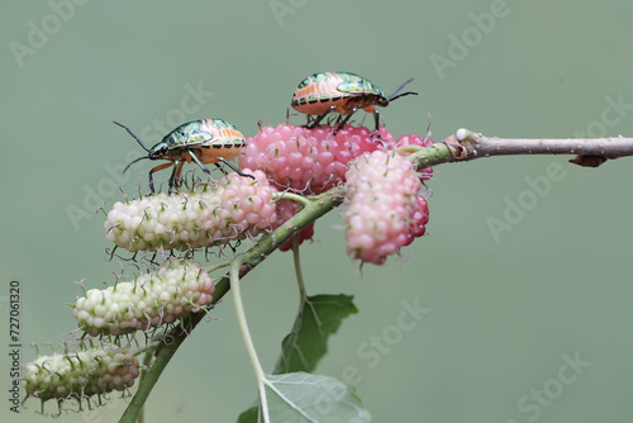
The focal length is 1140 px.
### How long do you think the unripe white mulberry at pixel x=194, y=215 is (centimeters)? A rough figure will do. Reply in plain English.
End to end, the unripe white mulberry at pixel x=194, y=215 spans about 2 centimeters.

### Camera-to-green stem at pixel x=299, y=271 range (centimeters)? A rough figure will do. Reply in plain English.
Relative to the camera, the green stem at pixel x=299, y=271 sits at a depth of 17 centimeters.

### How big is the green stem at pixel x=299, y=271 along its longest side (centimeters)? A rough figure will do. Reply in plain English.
Measured along its longest side, the green stem at pixel x=299, y=271 is about 1 centimeter.

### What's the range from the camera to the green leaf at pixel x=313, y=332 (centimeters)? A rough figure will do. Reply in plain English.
Measured from the camera, the green leaf at pixel x=313, y=332 is 18 centimeters away.

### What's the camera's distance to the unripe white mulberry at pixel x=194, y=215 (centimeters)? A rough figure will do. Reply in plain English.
In camera coordinates, the unripe white mulberry at pixel x=194, y=215 has a depth of 14 centimeters.

